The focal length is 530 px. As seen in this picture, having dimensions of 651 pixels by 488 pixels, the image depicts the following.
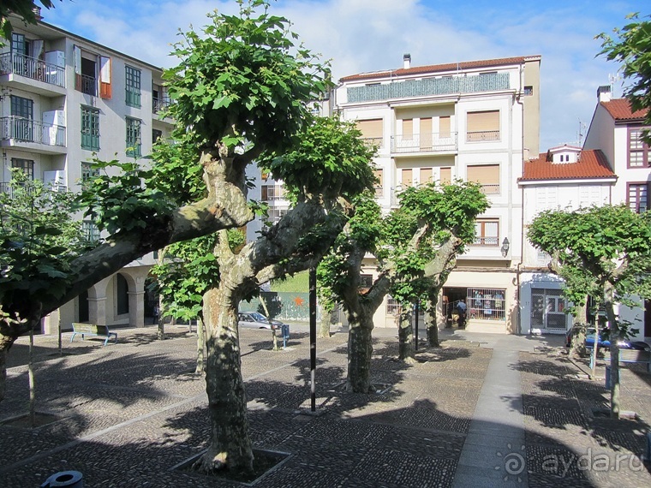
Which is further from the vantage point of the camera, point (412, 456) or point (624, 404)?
point (624, 404)

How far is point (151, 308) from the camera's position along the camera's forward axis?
37031mm

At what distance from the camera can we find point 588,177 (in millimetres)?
29312

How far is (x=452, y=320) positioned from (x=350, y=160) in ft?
77.2

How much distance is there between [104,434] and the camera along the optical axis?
10.8 metres

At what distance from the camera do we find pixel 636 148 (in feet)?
94.9

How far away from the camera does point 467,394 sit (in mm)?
15055

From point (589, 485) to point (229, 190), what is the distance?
24.4ft

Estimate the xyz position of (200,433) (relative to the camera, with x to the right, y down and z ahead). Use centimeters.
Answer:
(-254, 387, 1085)

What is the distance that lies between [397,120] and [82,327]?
21.7 meters

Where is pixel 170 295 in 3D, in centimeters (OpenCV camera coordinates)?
(-372, 125, 1281)

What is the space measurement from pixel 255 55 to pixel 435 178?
2581 cm

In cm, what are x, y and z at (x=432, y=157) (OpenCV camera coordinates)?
(662, -534, 3303)

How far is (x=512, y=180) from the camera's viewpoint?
31125 mm

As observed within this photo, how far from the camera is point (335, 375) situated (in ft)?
57.4

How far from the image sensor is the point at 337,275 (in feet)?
46.4

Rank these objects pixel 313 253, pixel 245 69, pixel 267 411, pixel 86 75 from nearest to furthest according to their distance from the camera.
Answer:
1. pixel 245 69
2. pixel 313 253
3. pixel 267 411
4. pixel 86 75

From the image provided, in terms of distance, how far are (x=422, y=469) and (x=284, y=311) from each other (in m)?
26.4

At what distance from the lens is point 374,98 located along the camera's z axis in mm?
34000

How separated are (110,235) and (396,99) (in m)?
29.4

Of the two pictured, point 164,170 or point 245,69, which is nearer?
point 245,69

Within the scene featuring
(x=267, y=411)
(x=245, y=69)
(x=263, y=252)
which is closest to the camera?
(x=245, y=69)

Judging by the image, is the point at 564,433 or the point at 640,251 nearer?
the point at 564,433
